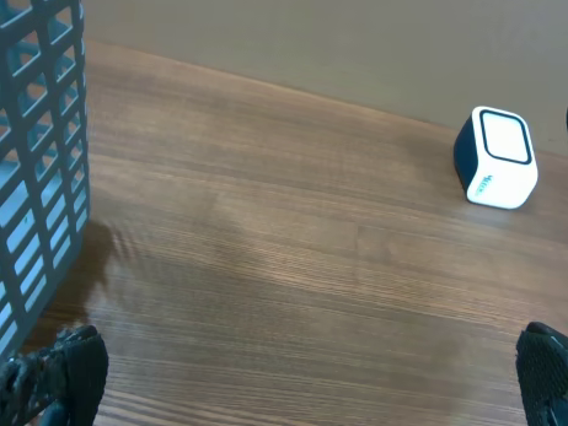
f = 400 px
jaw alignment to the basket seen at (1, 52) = 13.3 cm to the left; 5.7 cm up
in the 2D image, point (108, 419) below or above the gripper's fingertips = below
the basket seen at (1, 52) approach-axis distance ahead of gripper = 11.0 cm
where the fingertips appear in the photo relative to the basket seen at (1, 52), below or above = below
